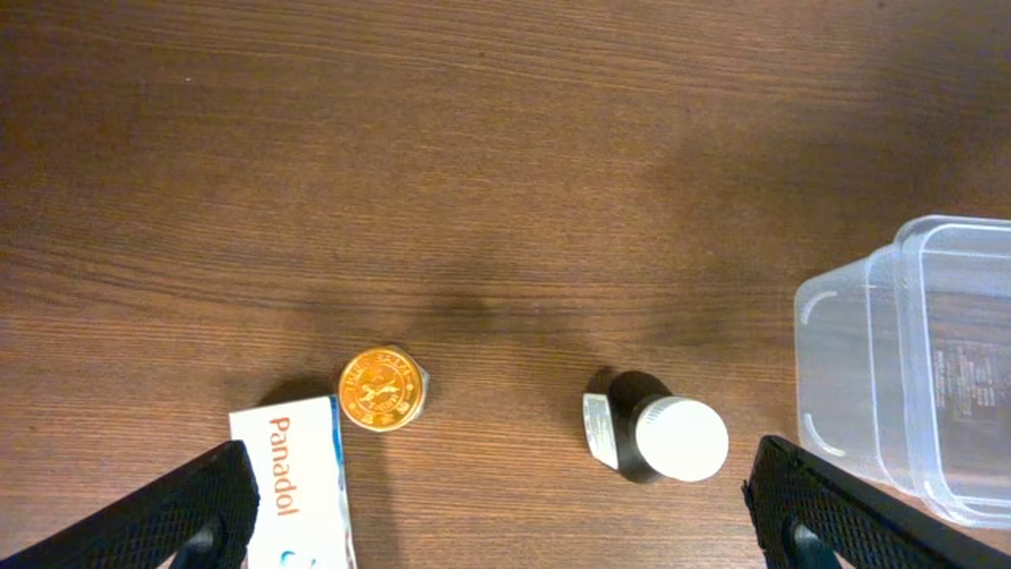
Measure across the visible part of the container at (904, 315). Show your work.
Actual size ≈ 11.6 cm
Edges: (902, 228), (902, 490)
Size in the image = 490 - 228 = 262 px
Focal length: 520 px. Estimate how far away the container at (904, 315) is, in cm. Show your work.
Distance from the camera = focal length · actual size / size in the image = 520 · 11.6 / 262 = 23.0 cm
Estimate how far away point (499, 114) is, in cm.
33.3
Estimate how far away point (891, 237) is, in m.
0.34
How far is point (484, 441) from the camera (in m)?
0.29
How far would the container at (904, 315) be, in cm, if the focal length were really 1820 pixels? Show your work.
Distance from the camera = focal length · actual size / size in the image = 1820 · 11.6 / 262 = 80.6 cm
